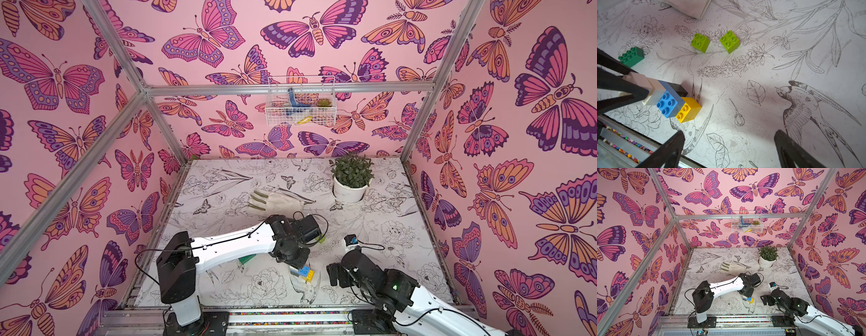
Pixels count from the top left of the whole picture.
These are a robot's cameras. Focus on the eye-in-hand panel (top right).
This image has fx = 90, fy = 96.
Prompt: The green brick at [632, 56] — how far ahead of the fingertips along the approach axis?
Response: about 0.201 m

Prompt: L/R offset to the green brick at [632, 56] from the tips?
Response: 0.274 m left

